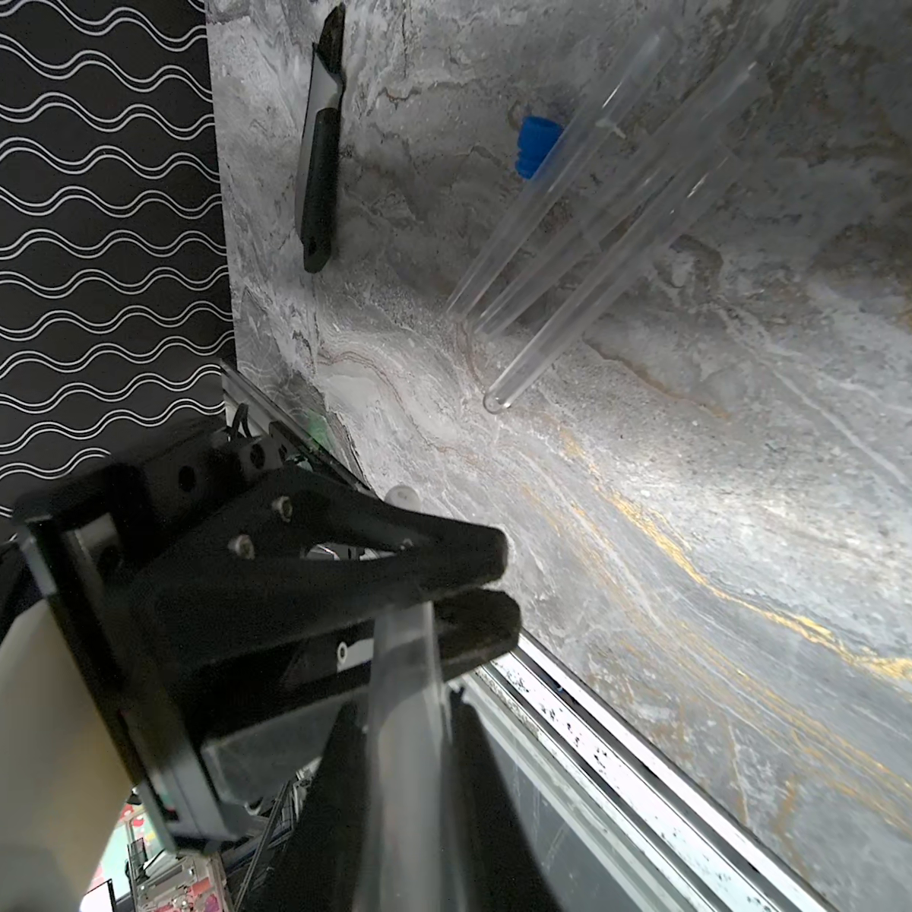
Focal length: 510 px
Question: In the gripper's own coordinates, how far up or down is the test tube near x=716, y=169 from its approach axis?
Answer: 0.089 meters up

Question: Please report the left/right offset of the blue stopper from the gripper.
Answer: 0.048 meters right

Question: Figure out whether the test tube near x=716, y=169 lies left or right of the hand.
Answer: right

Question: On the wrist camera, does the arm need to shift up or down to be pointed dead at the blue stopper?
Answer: up

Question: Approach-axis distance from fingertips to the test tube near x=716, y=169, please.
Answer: roughly 0.132 meters

